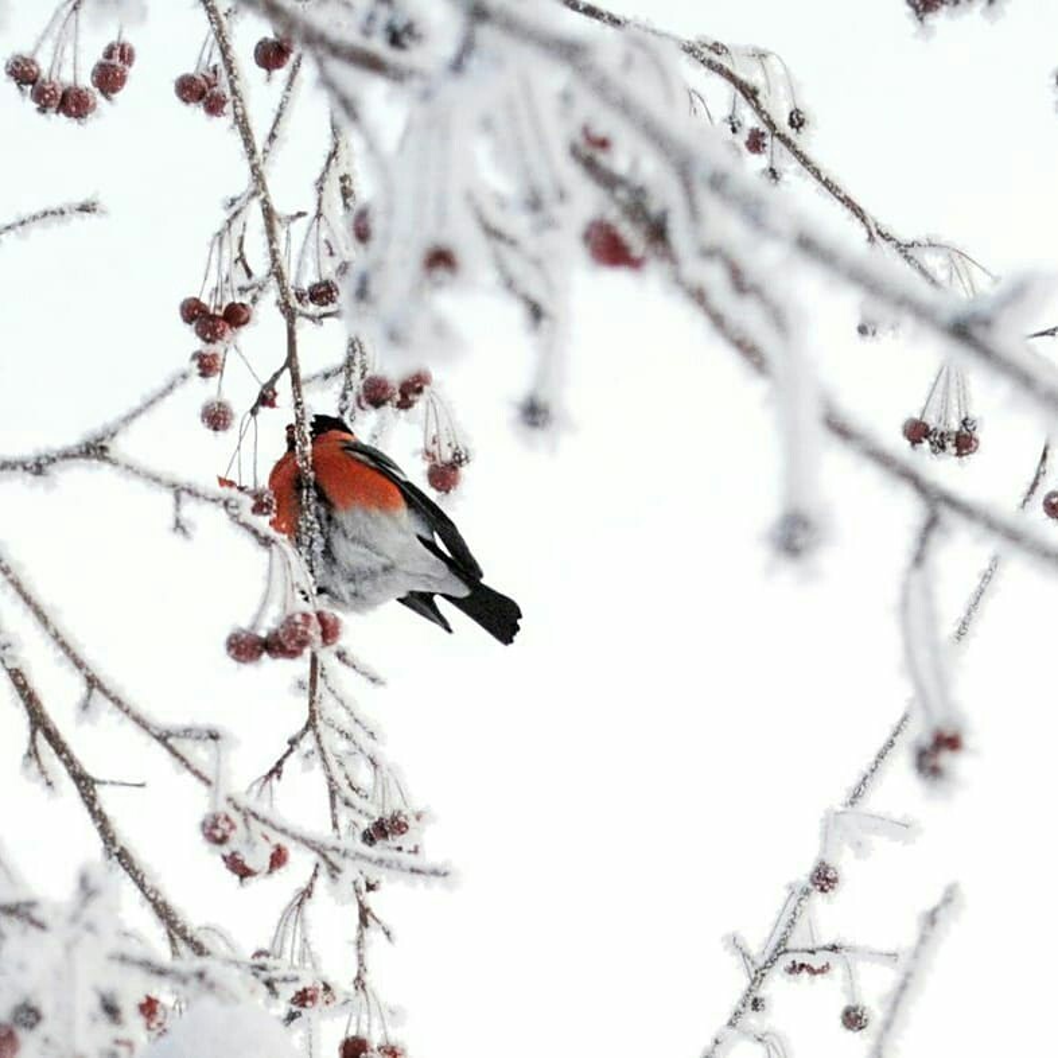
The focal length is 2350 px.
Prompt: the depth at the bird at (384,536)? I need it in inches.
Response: roughly 51.1 inches

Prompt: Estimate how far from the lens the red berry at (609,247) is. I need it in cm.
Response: roughly 63.8 centimetres

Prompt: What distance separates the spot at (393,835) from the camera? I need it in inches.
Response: roughly 39.8 inches

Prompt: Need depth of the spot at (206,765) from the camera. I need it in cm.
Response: roughly 82.7 centimetres

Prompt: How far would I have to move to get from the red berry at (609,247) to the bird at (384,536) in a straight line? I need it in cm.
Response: roughly 67.2 centimetres

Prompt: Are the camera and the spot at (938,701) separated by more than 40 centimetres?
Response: yes

